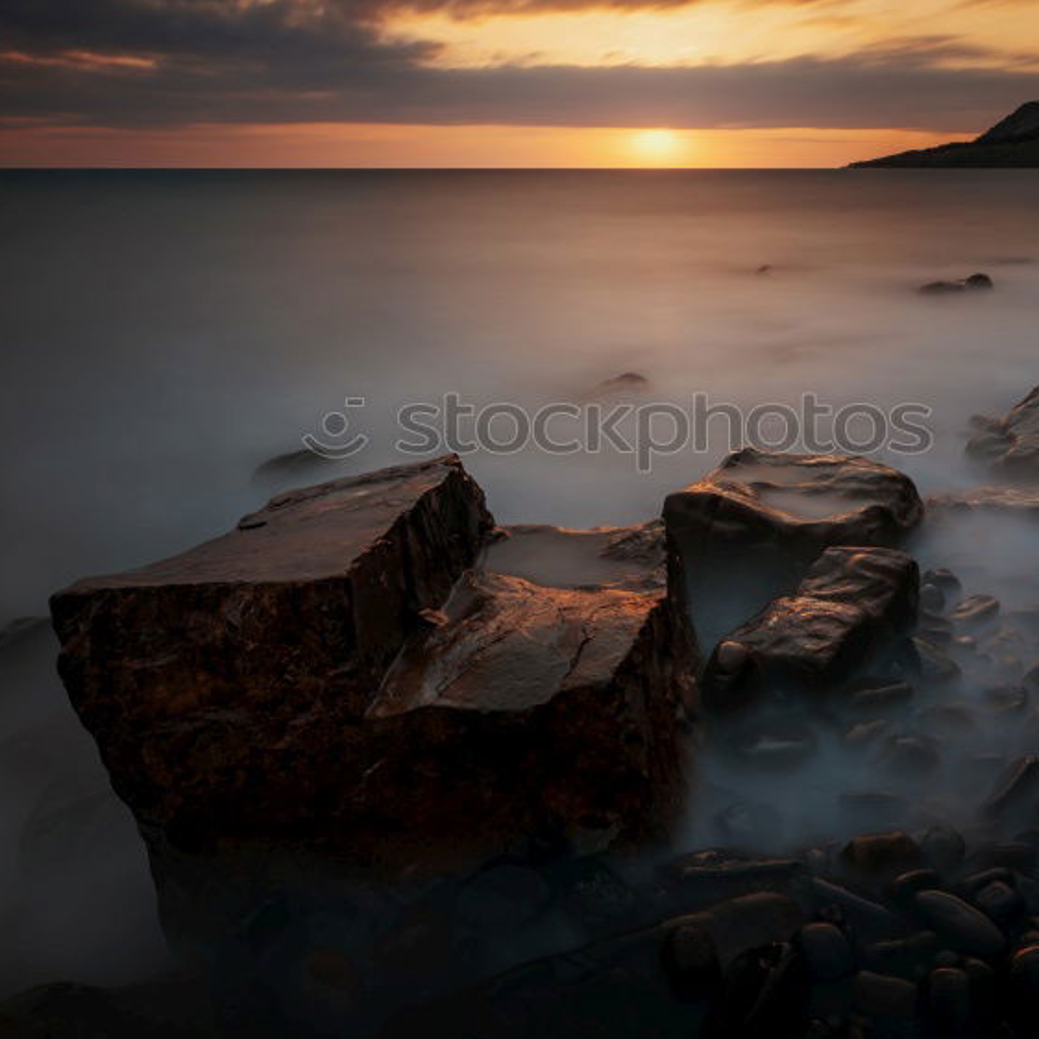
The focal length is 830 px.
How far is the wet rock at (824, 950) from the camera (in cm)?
232.4
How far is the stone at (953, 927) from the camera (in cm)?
235.5
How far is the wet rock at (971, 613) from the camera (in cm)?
403.5
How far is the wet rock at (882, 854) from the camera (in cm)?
261.1
